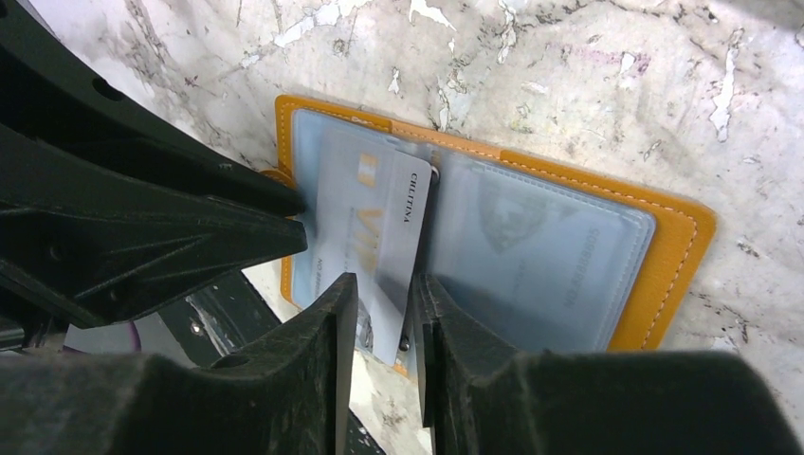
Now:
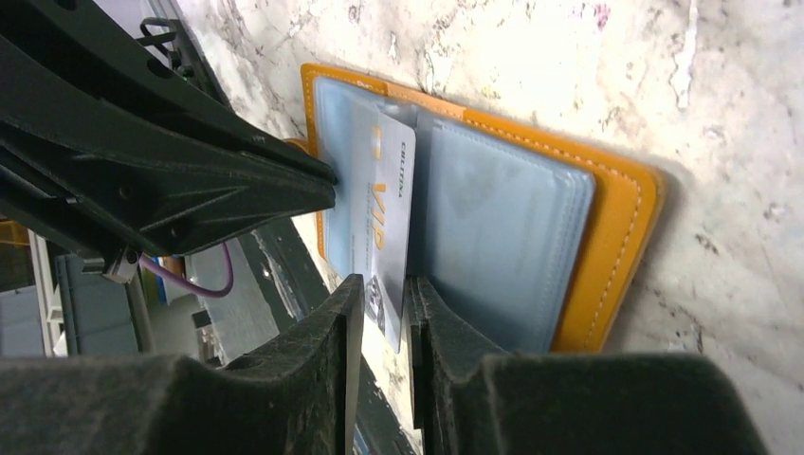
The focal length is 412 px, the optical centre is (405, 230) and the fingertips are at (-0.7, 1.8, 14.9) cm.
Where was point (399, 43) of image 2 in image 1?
[404, 78]
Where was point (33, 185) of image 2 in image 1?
out of view
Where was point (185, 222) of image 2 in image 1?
[128, 281]
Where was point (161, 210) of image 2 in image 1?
[102, 270]
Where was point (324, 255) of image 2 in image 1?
[291, 298]
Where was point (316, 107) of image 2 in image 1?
[292, 141]
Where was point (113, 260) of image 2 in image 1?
[35, 330]
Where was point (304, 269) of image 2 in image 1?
[254, 318]
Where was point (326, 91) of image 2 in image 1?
[304, 125]
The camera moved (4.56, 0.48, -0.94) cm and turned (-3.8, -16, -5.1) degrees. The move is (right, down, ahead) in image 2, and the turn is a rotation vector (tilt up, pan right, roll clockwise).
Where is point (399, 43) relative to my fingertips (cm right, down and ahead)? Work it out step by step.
In image 1: (404, 78)
Lens distortion: small
Without the rotation = (404, 78) rotated by (3.8, 16, 5.1) degrees = (540, 44)
Disparity in x = 540 - 399 = 141 px
Pixels from centre = 540 - 405 = 135 px
Depth = (focal length * move right - pixels from centre * move ahead) / disparity = (412 * 4.56 - 135 * (-0.94)) / 141 = (1878.72 - (-126.9)) / 141 = 2005.62 / 141 = 14.2 cm
Right of the camera = (x - centre x) * depth / focal length = (399 - 405) * 14.2 / 412 = -0.2 cm
Down from the camera = (y - centre y) * depth / focal length = (43 - 230) * 14.2 / 412 = -6.4 cm
From the fingertips = (right, down, depth) - fingertips = (-0.2, -6.4, 14.2) - (-0.7, 1.8, 14.9) = (0.5, -8.2, -0.7) cm
Between the fingers? no
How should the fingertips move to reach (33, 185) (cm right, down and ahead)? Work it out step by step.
In image 1: out of view, so can't triangulate
Depth by eye: about 13.5 cm
Right of the camera = (x - centre x) * depth / focal length = (33 - 405) * 13.5 / 412 = -12.2 cm
Down from the camera = (y - centre y) * depth / focal length = (185 - 230) * 13.5 / 412 = -1.5 cm
From the fingertips = (right, down, depth) - fingertips = (-12.2, -1.5, 13.5) - (-0.7, 1.8, 14.9) = (-11.5, -3.3, -1.4) cm
Between the fingers? no
